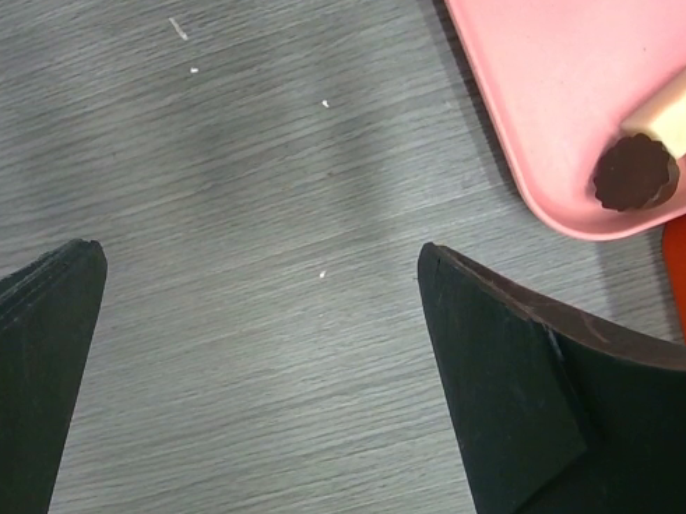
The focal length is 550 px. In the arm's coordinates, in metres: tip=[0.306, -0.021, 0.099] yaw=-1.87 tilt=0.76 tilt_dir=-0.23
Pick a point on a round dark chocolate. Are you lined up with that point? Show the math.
Round dark chocolate: at (636, 175)
Spot straight below the gripper: (276, 204)
Offset right in the picture ~ 0.138 m
Offset up in the picture ~ 0.014 m
Picture right, in the arm's axes = (cos(yaw), sin(yaw)) = (cos(-1.87), sin(-1.87)) = (-0.295, -0.956)
Picture up, in the arm's axes = (-sin(yaw), cos(yaw)) = (0.956, -0.295)
Move = offset right * picture right + offset up * picture up = 0.138 * (-0.295, -0.956) + 0.014 * (0.956, -0.295) = (-0.027, -0.136) m
New position = tip + move = (0.306, -0.021) + (-0.027, -0.136) = (0.279, -0.157) m
Distance to move = sqrt((-0.027)**2 + (-0.136)**2) = 0.139 m
Lined up (within 0.02 m)? 0.139 >= 0.02, so no
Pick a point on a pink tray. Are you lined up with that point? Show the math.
Pink tray: at (573, 35)
Spot straight below the gripper: (276, 204)
Offset right in the picture ~ 0.117 m
Offset up in the picture ~ 0.068 m
Picture right, in the arm's axes = (cos(yaw), sin(yaw)) = (cos(-1.87), sin(-1.87)) = (-0.295, -0.956)
Picture up, in the arm's axes = (-sin(yaw), cos(yaw)) = (0.956, -0.295)
Move = offset right * picture right + offset up * picture up = 0.117 * (-0.295, -0.956) + 0.068 * (0.956, -0.295) = (0.030, -0.132) m
New position = tip + move = (0.306, -0.021) + (0.030, -0.132) = (0.336, -0.153) m
Distance to move = sqrt(0.030**2 + (-0.132)**2) = 0.135 m
Lined up (within 0.02 m)? 0.135 >= 0.02, so no
